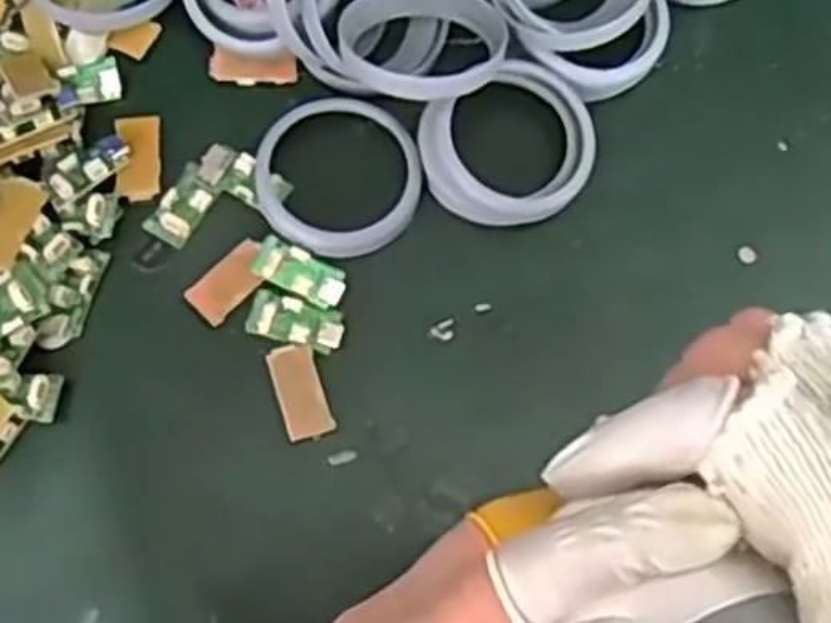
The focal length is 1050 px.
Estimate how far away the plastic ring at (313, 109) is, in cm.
37.3
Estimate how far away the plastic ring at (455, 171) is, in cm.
37.1
